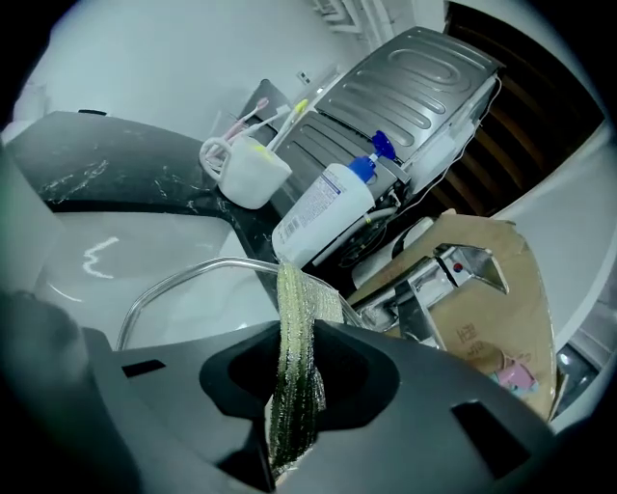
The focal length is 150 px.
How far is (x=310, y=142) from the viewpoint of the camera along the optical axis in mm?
528

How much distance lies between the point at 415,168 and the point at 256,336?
23.28 inches

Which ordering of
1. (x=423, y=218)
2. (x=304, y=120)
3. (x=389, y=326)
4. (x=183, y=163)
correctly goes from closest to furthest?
(x=389, y=326) → (x=183, y=163) → (x=304, y=120) → (x=423, y=218)

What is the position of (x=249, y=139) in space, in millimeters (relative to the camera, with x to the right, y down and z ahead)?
(-96, -180, 203)

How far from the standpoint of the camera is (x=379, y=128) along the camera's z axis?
0.39m

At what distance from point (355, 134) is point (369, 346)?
61.2cm

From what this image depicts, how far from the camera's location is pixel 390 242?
1.07 meters

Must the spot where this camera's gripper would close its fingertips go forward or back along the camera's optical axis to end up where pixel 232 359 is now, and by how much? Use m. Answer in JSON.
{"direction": "back", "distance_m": 0.056}

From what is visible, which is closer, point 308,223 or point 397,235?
point 308,223

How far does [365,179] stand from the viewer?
160 mm

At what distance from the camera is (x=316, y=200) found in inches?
6.62

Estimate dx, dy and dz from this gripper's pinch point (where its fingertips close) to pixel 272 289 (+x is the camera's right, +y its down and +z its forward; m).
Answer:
(-0.035, 0.000, 0.065)

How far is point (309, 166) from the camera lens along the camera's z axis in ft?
1.77

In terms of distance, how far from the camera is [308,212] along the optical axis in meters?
0.17

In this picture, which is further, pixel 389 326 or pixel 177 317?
pixel 389 326

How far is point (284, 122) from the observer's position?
23.2cm

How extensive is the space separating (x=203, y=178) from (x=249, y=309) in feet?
0.71

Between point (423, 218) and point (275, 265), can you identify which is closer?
point (275, 265)

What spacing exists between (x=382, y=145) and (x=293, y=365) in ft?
0.74

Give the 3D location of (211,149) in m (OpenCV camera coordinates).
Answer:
(-0.181, -0.187, 0.219)

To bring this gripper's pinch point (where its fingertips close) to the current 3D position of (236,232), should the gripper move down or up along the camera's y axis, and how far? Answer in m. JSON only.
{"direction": "up", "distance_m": 0.074}

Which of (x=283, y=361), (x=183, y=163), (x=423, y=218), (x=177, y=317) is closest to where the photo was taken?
(x=283, y=361)

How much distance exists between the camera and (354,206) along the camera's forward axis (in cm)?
14.8

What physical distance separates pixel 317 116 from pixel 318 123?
4.7 cm

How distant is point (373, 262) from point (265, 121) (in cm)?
108.7

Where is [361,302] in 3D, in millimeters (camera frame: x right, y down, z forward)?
(71, 72, 175)

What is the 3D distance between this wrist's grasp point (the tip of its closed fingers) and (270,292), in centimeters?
7.3
